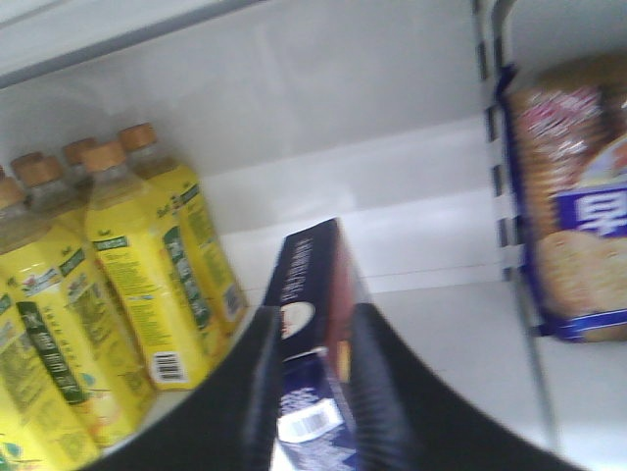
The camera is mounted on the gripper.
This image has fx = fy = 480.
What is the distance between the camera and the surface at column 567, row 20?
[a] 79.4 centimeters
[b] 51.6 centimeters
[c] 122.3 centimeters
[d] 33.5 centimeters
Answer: d
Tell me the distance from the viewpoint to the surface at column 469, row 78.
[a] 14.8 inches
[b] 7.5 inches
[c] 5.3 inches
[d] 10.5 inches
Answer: a
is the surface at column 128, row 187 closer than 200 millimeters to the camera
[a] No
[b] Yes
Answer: a
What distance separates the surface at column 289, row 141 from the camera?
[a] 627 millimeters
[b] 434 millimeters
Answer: b
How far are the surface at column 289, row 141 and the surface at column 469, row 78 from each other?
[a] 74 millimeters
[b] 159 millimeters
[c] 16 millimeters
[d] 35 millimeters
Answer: b
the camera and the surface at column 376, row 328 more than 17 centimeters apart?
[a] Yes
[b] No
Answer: b
